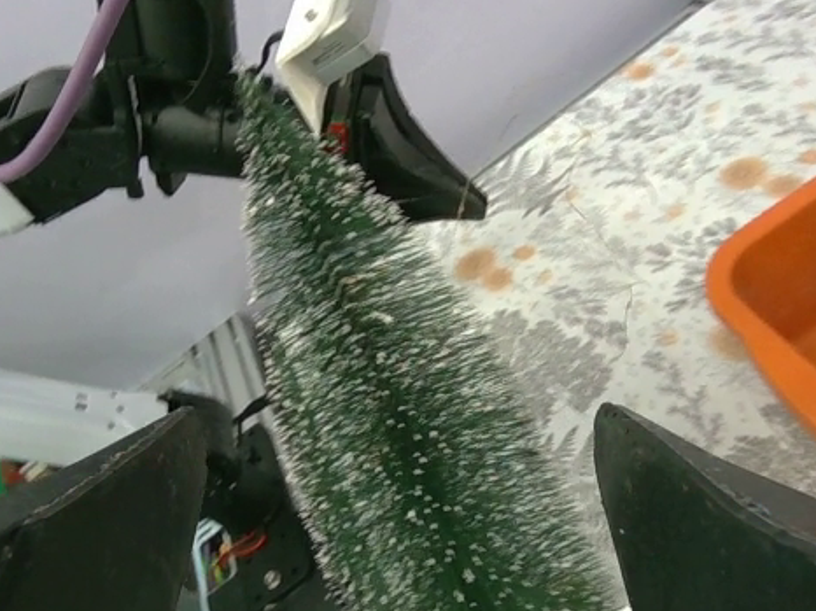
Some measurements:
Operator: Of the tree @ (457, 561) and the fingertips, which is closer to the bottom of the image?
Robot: the tree @ (457, 561)
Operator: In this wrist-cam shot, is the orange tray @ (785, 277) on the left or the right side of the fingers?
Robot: right
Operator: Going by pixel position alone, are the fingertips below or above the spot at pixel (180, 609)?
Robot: above
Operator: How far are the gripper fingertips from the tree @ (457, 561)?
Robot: about 145mm
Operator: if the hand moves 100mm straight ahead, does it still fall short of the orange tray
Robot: yes
